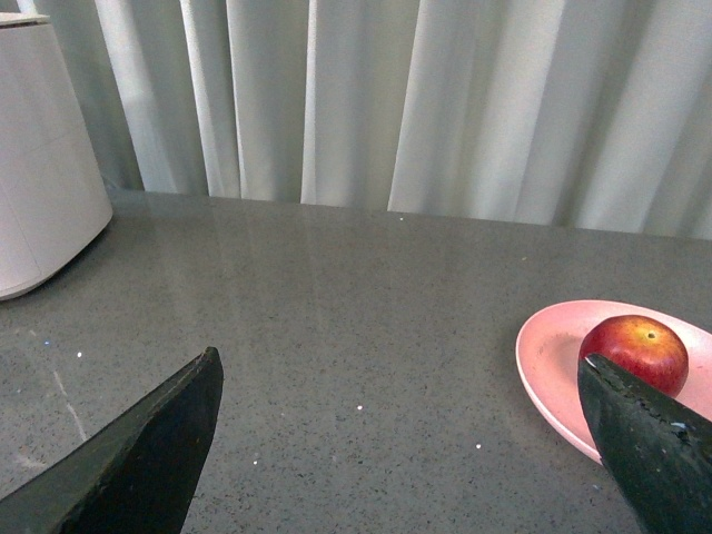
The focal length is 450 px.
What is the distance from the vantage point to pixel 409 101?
63.2 cm

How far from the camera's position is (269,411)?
0.386 metres

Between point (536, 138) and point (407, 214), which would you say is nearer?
point (536, 138)

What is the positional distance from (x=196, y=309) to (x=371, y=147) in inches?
14.71

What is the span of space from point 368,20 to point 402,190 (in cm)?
25.0

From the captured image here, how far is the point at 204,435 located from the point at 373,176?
0.675 meters

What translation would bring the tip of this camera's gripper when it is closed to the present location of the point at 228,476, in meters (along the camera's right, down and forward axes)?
(-0.104, 0.132, 0.231)

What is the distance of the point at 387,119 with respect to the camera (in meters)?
0.676

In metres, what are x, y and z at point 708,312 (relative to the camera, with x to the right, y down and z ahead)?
(0.408, 0.044, 0.508)

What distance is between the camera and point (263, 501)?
12.47 inches

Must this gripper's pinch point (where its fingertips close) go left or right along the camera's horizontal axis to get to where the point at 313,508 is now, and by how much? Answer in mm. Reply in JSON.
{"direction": "left", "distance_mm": 39}

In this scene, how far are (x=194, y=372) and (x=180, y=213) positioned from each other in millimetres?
725

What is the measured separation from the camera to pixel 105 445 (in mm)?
69

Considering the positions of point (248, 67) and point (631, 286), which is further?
point (248, 67)

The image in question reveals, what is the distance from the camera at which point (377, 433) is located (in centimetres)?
36.7

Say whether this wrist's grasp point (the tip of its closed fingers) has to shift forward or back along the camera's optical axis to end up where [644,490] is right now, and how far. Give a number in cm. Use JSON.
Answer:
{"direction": "back", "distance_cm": 2.2}

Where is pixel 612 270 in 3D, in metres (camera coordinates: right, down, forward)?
(0.343, -0.004, 0.588)

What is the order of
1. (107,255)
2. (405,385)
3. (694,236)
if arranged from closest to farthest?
(405,385) < (107,255) < (694,236)

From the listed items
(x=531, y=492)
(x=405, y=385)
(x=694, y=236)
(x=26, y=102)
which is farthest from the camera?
(x=694, y=236)

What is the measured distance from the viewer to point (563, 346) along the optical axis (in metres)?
0.452

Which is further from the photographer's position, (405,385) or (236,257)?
(236,257)

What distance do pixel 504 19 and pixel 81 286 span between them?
0.645 m

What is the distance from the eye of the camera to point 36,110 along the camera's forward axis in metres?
0.504

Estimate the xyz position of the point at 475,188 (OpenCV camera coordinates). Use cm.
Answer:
(19.3, -13.6, 71.2)

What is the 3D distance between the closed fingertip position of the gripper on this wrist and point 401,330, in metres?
0.383

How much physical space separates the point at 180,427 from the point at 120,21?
0.744 m

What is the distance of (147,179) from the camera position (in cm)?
80.9
